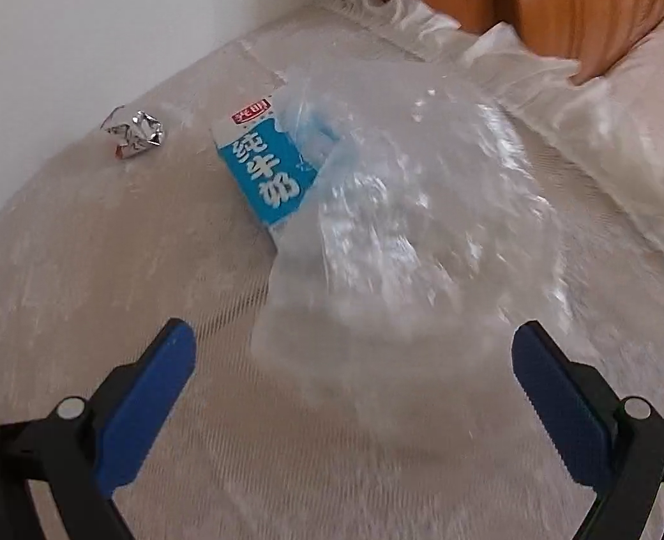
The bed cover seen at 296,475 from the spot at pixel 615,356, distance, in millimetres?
188
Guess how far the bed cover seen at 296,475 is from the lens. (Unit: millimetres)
187
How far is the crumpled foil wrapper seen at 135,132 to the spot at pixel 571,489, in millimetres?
405
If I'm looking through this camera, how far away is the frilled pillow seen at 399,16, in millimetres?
330
